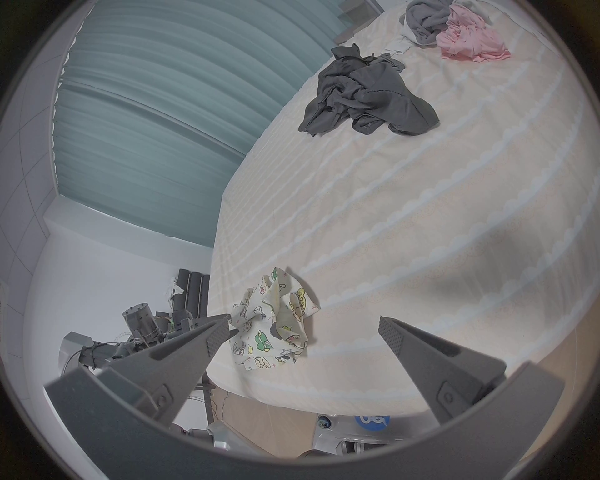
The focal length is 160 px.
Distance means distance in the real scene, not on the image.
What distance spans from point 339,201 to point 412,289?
0.208m

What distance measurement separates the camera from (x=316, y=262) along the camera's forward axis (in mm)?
314

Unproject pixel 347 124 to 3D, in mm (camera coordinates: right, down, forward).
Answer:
(127, -308, 364)

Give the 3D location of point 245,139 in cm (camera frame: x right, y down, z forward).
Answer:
(-50.8, -94.5, 133.3)

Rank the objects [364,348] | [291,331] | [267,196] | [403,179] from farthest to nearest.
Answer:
[267,196]
[291,331]
[403,179]
[364,348]

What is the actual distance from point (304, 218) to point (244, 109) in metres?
1.375

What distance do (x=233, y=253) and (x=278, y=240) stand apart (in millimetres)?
339

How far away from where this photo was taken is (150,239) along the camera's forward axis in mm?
1795

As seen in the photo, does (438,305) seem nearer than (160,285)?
Yes

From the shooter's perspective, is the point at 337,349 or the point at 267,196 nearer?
the point at 337,349

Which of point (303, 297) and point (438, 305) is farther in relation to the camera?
point (303, 297)

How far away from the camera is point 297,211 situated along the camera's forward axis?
1.353 ft

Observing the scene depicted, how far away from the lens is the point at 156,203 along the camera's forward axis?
157.4 cm

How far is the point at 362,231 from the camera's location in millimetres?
258

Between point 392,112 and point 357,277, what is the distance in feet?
0.938

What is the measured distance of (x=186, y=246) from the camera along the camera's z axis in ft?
7.177

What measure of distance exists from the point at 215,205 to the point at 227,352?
180.9 cm

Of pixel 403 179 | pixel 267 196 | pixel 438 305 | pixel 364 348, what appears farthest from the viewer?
pixel 267 196

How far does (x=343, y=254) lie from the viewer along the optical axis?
0.274 m

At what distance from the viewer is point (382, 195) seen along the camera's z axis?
245mm

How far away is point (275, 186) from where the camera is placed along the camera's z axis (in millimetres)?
570

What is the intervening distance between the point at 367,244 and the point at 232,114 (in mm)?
1557

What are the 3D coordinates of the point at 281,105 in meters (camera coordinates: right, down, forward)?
(-0.156, -1.161, 1.146)
